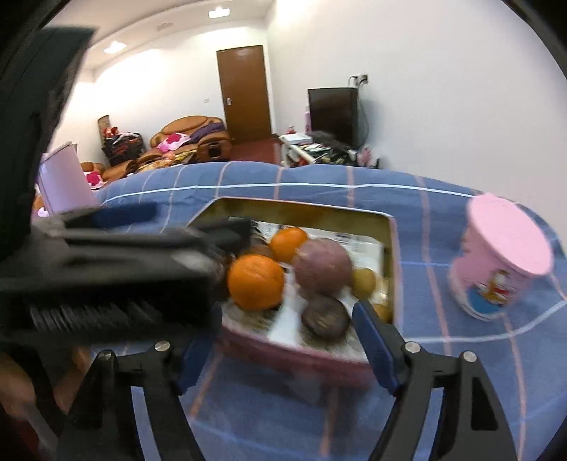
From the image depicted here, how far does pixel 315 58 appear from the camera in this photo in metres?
1.58

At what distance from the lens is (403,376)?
0.06m

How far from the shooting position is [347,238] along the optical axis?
229 mm

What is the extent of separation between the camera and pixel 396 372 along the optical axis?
0.06 metres

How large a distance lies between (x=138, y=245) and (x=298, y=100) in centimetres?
295.1

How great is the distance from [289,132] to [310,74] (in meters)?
0.73

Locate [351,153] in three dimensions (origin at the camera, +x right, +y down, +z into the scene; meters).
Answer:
(0.421, -0.583, 1.259)

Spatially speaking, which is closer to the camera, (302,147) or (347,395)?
(347,395)

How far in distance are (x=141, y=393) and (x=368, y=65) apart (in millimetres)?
1715

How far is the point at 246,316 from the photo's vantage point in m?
0.17

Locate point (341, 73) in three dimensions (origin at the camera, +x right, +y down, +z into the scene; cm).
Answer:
(45.2, -138.4, 132.1)

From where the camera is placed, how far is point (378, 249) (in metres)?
0.21

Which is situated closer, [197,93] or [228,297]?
[228,297]

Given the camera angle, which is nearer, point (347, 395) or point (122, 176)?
point (347, 395)

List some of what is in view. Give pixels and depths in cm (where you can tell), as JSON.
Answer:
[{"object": "pink cartoon cup", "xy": [496, 262]}, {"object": "gold tin tray", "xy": [392, 255]}, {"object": "biggest orange", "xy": [256, 282], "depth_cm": 16.0}, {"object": "round purple fruit", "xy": [323, 268], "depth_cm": 15.8}]

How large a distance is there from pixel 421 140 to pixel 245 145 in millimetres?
3524

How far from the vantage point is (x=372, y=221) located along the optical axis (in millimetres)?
206

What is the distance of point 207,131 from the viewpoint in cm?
293.7
